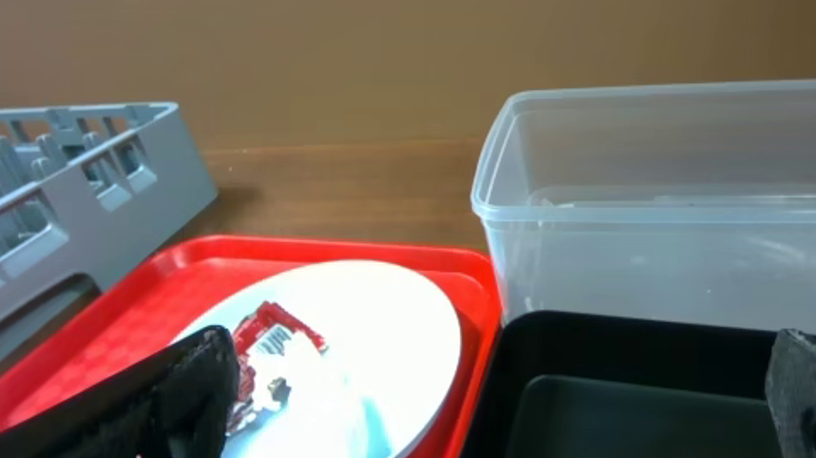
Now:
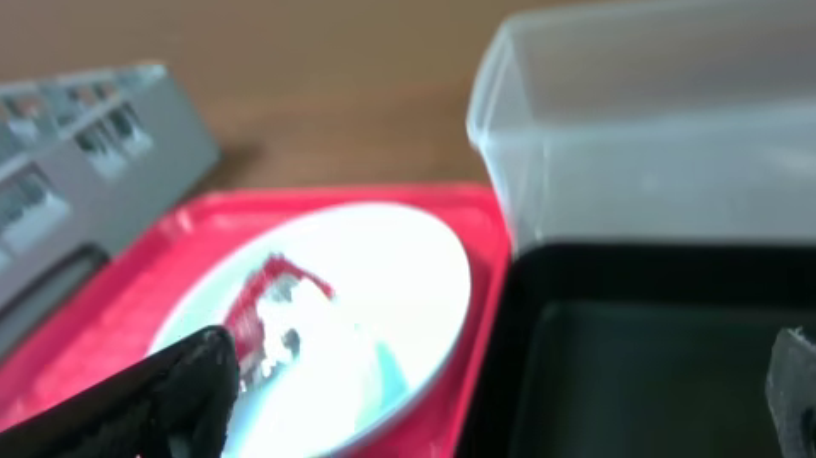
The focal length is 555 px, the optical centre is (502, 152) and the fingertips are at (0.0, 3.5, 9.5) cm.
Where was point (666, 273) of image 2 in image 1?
[650, 351]
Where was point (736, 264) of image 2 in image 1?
[717, 349]
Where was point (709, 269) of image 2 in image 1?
[691, 352]
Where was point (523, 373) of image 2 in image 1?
[508, 441]
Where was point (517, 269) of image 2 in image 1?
[507, 334]
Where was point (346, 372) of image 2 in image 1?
[333, 426]
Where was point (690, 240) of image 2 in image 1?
[674, 322]
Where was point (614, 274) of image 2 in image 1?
[599, 349]
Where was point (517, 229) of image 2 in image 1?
[508, 298]
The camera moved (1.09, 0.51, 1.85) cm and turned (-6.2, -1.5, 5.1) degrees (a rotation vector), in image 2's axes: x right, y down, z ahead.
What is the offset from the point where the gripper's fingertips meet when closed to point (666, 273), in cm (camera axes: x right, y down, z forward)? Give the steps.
In image 1: (650, 351)
Lens distortion: small
With the camera's turn undone = (650, 351) rotated by (6.2, 1.5, -5.1) degrees = (675, 273)
Shift in x = 675 − 666 = 9 px, too small to triangulate
Estimated depth ≈ 28.8 cm
Right of the camera = (x − centre x) × depth ÷ focal length = (666 − 502) × 28.8 ÷ 555 = 8.5 cm
Down from the camera = (y − centre y) × depth ÷ focal length = (273 − 152) × 28.8 ÷ 555 = 6.3 cm
Offset = (right, down, depth) − fingertips = (8.5, 6.3, 28.8) − (0.0, 3.5, 9.5) = (8.5, 2.8, 19.3) cm
Would the fingertips close on that exact spot? no
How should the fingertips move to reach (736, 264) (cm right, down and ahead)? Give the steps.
In image 1: (717, 349)
Lens distortion: small
With the camera's turn undone = (717, 349) rotated by (6.2, 1.5, -5.1) degrees = (741, 266)
Shift in x = 741 − 736 = 5 px, too small to triangulate
Estimated depth ≈ 27.4 cm
Right of the camera ≈ 11.7 cm
Down from the camera ≈ 5.6 cm
Offset = (right, down, depth) − fingertips = (11.7, 5.6, 27.4) − (0.0, 3.5, 9.5) = (11.7, 2.1, 17.9) cm
Would the fingertips close on that exact spot? no
